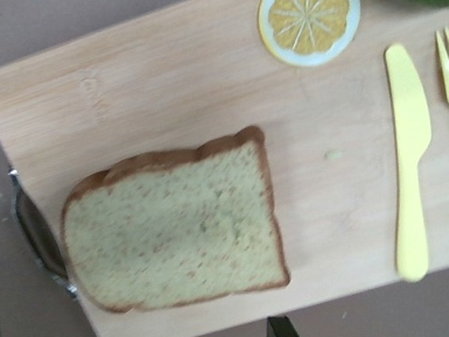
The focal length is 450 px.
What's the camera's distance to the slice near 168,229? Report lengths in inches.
12
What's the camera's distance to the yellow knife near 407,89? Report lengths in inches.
11
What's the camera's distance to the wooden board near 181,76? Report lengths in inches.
11
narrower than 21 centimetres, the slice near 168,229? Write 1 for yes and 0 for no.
1
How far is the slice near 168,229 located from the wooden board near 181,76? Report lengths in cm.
10
